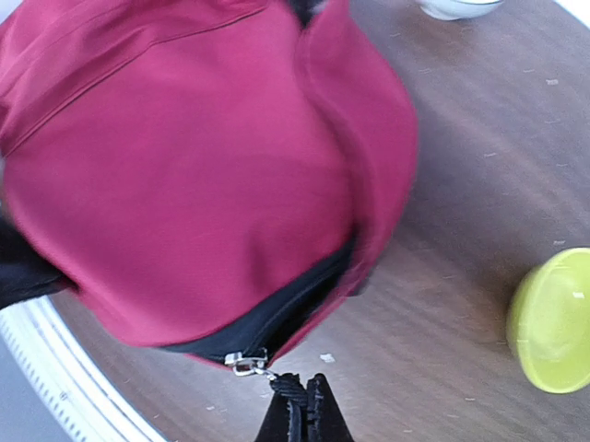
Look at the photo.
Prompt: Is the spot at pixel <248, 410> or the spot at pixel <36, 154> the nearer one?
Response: the spot at pixel <36, 154>

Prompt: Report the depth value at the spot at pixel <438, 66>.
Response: 25.5 cm

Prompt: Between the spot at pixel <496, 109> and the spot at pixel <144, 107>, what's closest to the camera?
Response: the spot at pixel <144, 107>

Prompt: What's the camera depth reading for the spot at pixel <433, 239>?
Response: 23.6 cm

